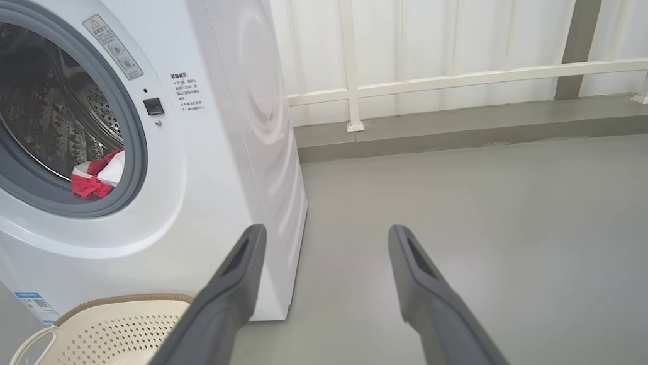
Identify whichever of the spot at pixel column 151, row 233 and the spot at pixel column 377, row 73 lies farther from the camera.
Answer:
spot at pixel column 377, row 73
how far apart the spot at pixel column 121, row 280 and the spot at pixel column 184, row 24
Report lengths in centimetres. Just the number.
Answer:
47.7
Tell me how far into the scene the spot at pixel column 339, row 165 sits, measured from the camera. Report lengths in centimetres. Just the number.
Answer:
115.3
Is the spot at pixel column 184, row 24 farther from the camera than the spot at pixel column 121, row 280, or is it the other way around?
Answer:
spot at pixel column 121, row 280
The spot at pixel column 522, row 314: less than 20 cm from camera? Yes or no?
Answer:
no
